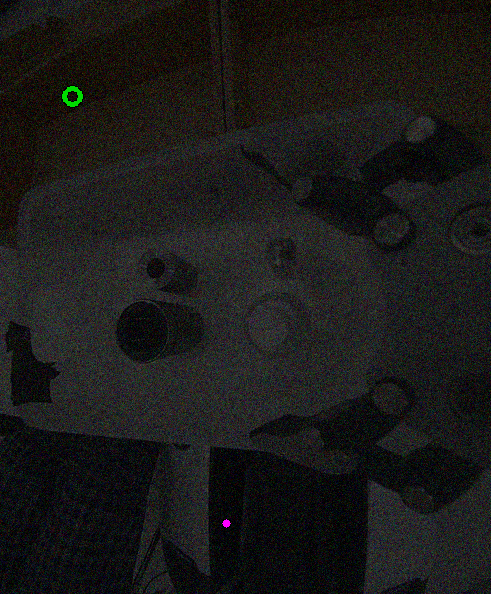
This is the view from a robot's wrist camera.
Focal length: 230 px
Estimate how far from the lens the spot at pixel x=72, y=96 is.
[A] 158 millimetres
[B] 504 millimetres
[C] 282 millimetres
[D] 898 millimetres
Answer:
[C] 282 millimetres
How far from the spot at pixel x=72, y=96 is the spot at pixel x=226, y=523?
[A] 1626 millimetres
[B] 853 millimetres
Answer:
[B] 853 millimetres
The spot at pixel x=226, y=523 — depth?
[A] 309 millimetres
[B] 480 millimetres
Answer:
[B] 480 millimetres
